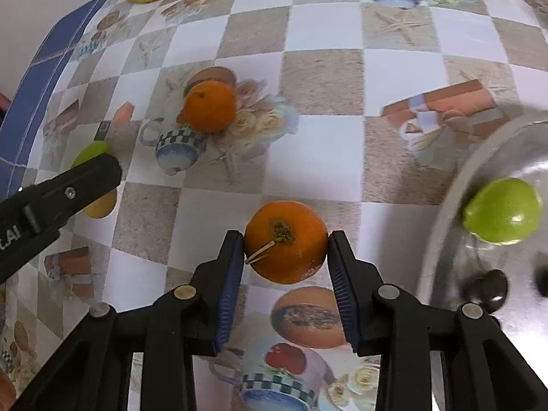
Work out how far the orange at pixel column 295, row 233 is from the camera's viewpoint.
107 mm
With the gripper opened to 20 mm, will the orange at pixel column 295, row 233 fit between the fingers?
nope
camera to the green fruit at pixel column 503, row 212 distance pls
119 mm
